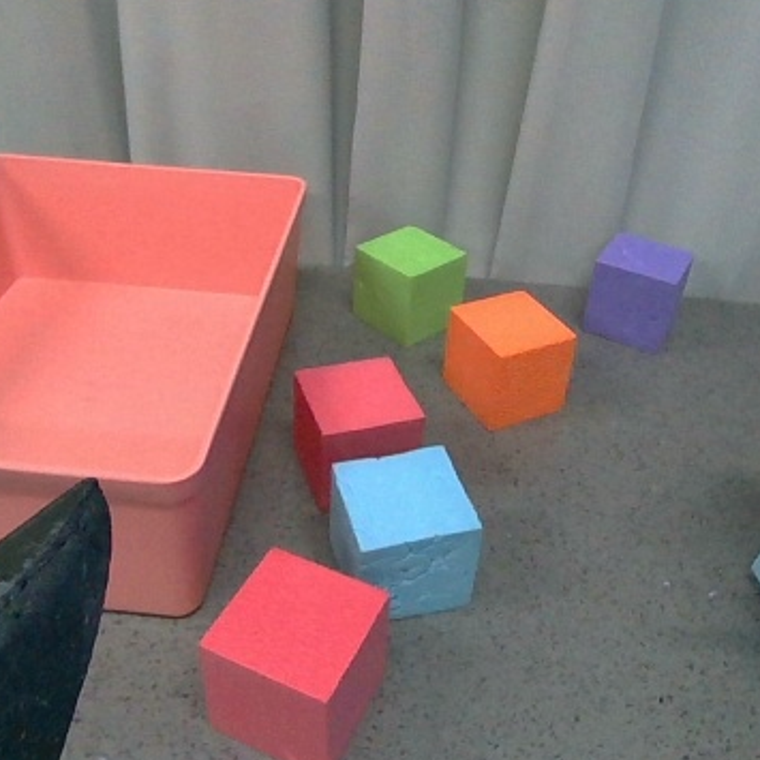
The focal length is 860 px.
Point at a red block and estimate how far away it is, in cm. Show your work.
Location: (294, 654)
Opposite edges: (250, 744), (336, 572)
Size in the image = √((336 - 250)² + (744 - 572)²) = 192 px
Actual size ≈ 8.0 cm
Distance from the camera = focal length · actual size / size in the image = 860 · 8.0 / 192 = 35.8 cm
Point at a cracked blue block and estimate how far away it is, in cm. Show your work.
Location: (405, 521)
Opposite edges: (392, 457), (420, 613)
Size in the image = √((420 - 392)² + (613 - 457)²) = 158 px
Actual size ≈ 7.9 cm
Distance from the camera = focal length · actual size / size in the image = 860 · 7.9 / 158 = 43.0 cm
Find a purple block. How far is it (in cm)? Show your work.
Location: (636, 275)
Opposite edges: (620, 341), (650, 241)
Size in the image = √((650 - 620)² + (341 - 241)²) = 104 px
Actual size ≈ 7.9 cm
Distance from the camera = focal length · actual size / size in the image = 860 · 7.9 / 104 = 65.3 cm
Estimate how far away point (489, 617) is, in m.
0.433
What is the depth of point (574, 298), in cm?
70.4
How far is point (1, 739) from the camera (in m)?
0.076
